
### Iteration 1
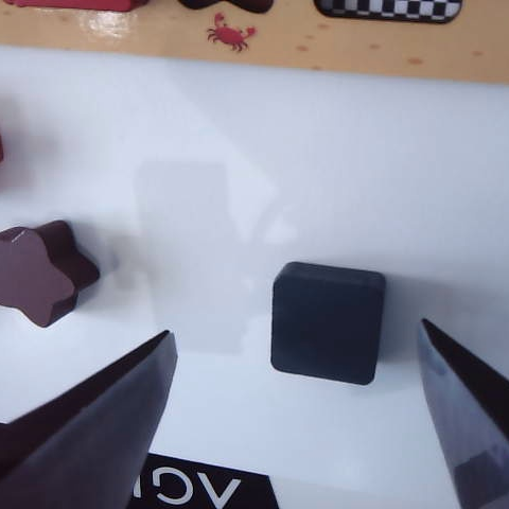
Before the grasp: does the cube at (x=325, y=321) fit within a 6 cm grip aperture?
yes

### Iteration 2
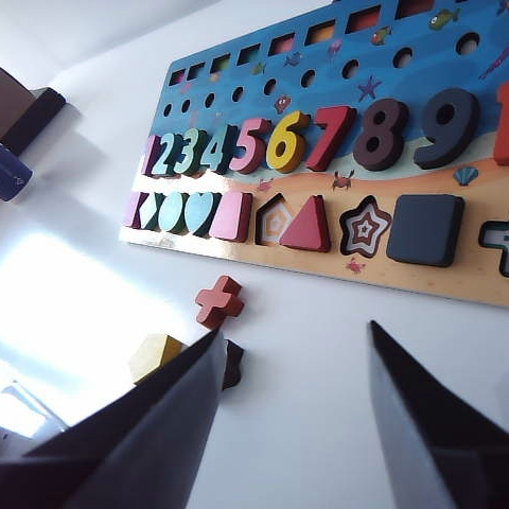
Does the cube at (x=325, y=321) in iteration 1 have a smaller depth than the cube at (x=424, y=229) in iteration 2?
yes
